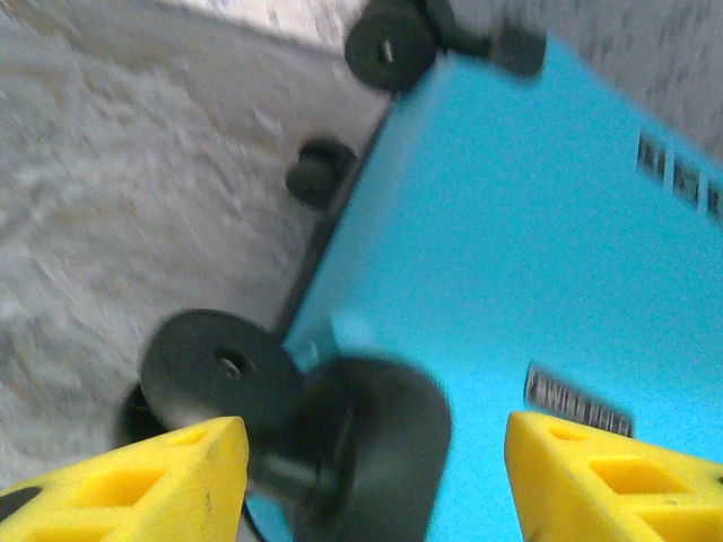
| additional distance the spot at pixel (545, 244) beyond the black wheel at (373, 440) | 55 mm |
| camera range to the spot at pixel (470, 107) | 216 mm |
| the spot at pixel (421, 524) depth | 140 mm |
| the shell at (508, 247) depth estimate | 193 mm |
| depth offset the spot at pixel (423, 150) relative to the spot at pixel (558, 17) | -262 mm |
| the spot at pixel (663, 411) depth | 188 mm |
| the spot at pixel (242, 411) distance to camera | 138 mm |
